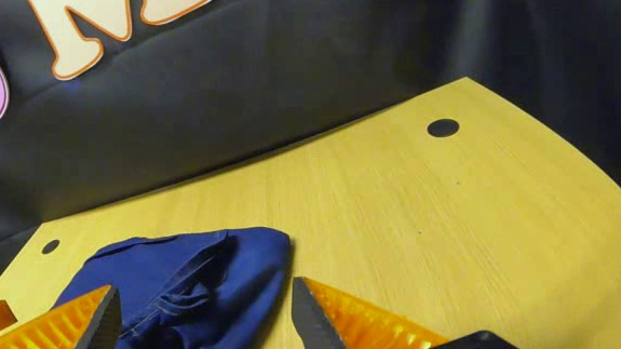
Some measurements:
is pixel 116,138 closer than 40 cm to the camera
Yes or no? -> No.
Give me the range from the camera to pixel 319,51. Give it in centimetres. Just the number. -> 60.9
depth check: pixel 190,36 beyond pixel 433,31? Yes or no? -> No.
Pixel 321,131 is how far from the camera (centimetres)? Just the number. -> 71.5
